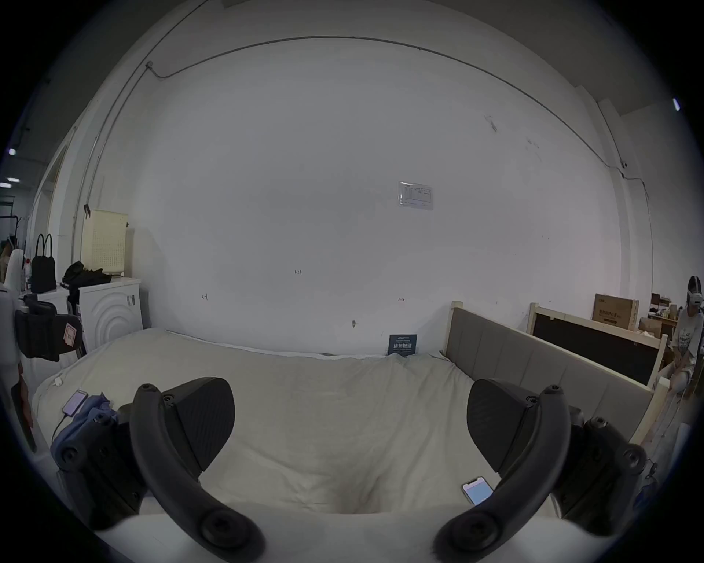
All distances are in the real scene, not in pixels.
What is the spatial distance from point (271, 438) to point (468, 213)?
1.536m

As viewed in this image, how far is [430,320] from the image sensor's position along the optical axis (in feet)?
4.011

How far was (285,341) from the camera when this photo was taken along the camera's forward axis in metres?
1.180

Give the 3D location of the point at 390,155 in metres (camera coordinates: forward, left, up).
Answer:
(1.135, -0.239, 0.789)

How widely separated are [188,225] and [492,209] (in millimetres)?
2110

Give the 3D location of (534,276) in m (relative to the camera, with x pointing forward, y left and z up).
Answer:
(1.255, -1.470, 0.041)

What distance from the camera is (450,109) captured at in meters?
1.119

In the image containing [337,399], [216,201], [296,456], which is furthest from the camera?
[216,201]

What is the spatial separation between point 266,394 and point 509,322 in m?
1.638

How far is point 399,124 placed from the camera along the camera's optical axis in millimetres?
1118

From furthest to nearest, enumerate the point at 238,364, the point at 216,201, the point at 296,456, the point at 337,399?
1. the point at 216,201
2. the point at 238,364
3. the point at 337,399
4. the point at 296,456

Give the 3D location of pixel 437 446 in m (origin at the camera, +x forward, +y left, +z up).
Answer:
(0.450, -0.252, -0.484)

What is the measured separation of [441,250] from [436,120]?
98.2cm

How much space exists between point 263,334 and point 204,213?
886 mm

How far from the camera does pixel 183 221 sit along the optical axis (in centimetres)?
109.1

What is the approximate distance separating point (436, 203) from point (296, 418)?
1322 mm

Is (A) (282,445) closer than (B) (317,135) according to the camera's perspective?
Yes

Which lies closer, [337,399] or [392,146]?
[337,399]

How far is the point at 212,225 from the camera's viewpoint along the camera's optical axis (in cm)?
110.9

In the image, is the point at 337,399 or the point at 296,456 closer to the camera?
the point at 296,456

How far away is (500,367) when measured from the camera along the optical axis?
64.1 cm

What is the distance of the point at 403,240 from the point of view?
46.44 inches

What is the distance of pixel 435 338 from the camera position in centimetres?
123.4
